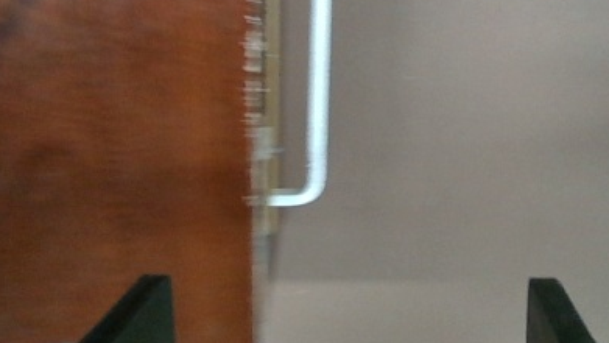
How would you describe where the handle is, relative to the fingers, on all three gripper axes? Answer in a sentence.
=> The fingertips will meet the handle after a gripper-frame move of 5 centimetres to the left, 4 centimetres up and 37 centimetres forward.
